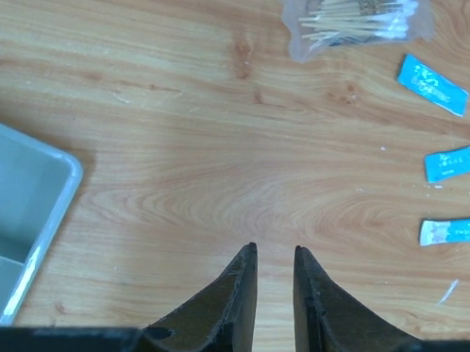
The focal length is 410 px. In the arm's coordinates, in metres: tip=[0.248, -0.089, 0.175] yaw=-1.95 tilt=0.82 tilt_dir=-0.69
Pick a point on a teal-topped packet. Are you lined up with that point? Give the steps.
Teal-topped packet: at (419, 78)
Where the gripper would land if it went straight down: (205, 205)
Gap right in the picture ≈ 0.180 m
Gap up in the picture ≈ 0.105 m
Picture right, in the arm's axes = (cos(yaw), sin(yaw)) = (cos(-1.95), sin(-1.95)) = (-0.370, -0.929)
Picture up, in the arm's axes = (-sin(yaw), cos(yaw)) = (0.929, -0.370)
Move = gap right × picture right + gap up × picture up = 0.180 × (-0.370, -0.929) + 0.105 × (0.929, -0.370) = (0.031, -0.206) m
New position = tip + move = (0.248, -0.089) + (0.031, -0.206) = (0.279, -0.295) m
Distance to move = √(0.031² + (-0.206)²) = 0.208 m
Lined up (within 0.02 m)? 0.208 ≥ 0.02, so no
